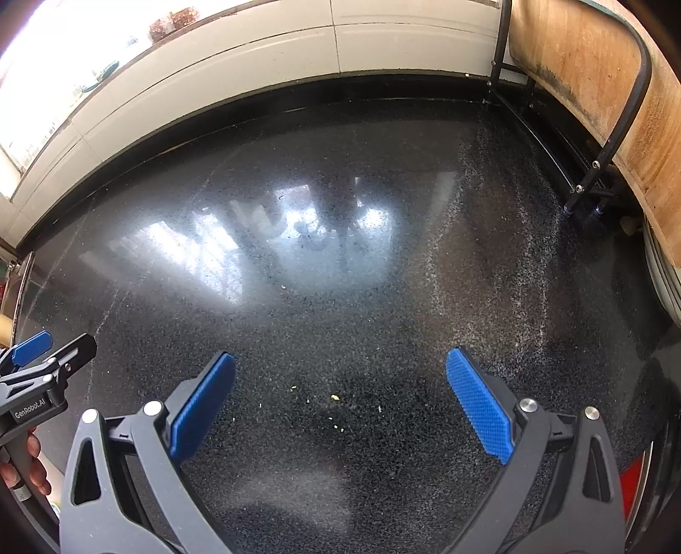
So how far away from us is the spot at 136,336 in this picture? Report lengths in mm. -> 184 mm
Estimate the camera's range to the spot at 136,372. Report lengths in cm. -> 17.1 cm
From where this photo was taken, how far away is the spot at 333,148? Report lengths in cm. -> 24.7 cm
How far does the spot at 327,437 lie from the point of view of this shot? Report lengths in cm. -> 14.5 cm
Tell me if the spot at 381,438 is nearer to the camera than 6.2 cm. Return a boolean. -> false
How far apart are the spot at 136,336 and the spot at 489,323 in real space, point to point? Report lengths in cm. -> 30.0 cm
